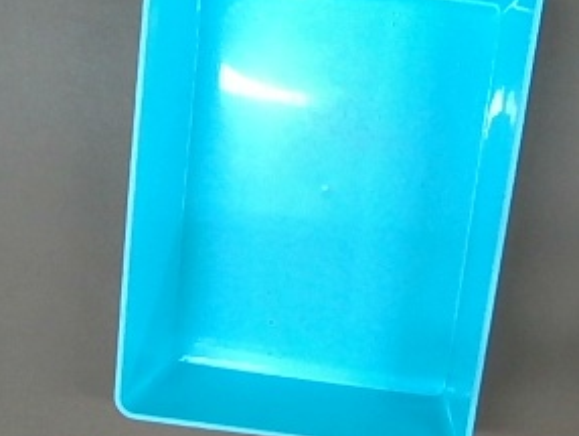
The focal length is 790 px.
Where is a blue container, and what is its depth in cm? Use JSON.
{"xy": [331, 100], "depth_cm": 58.3}
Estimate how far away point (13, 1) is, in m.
0.577
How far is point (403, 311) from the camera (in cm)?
61.2
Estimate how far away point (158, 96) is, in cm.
51.9
